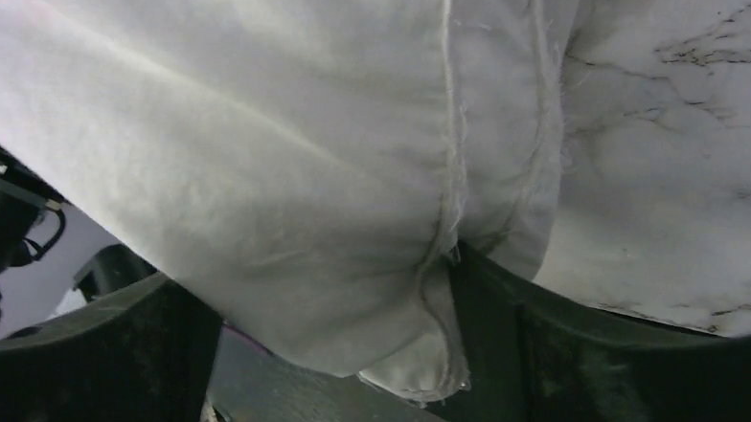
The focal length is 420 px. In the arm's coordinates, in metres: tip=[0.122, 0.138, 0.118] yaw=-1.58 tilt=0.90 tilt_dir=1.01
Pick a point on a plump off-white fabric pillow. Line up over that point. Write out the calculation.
Plump off-white fabric pillow: at (290, 118)
Going straight down, the gripper lands at: (497, 171)
Offset right in the image ≈ 0.011 m, after correcting for the viewing angle (in raw pixels, the point is left of the landing spot)
Offset up in the image ≈ 0.054 m
Image right, in the arm's axes = (cos(yaw), sin(yaw)) = (cos(-1.58), sin(-1.58)) = (-0.009, -1.000)
Image up, in the arm's axes = (-sin(yaw), cos(yaw)) = (1.000, -0.009)
Move = offset right * image right + offset up * image up = 0.011 * (-0.009, -1.000) + 0.054 * (1.000, -0.009) = (0.054, -0.011) m
Target = tip + move = (0.122, 0.138) + (0.054, -0.011) = (0.176, 0.127) m
Length of the move = sqrt(0.054^2 + (-0.011)^2) = 0.055 m
Lined up to begin with (within 0.02 m)? 0.055 >= 0.02, so no
